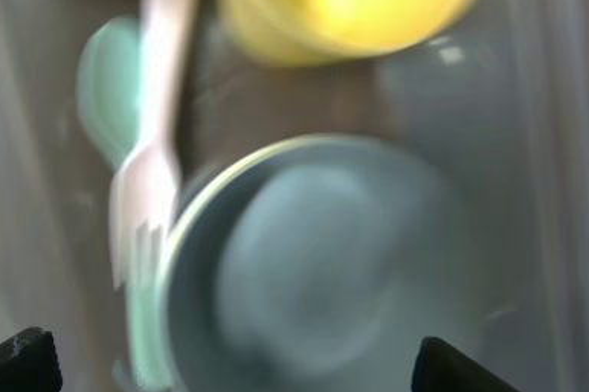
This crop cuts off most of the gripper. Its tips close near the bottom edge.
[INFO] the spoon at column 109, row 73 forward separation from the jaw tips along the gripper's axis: 14.2 centimetres.
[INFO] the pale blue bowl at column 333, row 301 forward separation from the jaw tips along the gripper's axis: 10.0 centimetres.
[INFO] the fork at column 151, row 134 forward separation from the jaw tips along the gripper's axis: 12.9 centimetres.
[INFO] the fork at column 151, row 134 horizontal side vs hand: Left.
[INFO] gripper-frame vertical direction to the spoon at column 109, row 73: Up.
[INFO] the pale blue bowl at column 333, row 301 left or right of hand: Right.
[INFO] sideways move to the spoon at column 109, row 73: 5.2 centimetres left.
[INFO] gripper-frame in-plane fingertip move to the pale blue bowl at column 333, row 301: 4.3 centimetres right and 5.7 centimetres down.
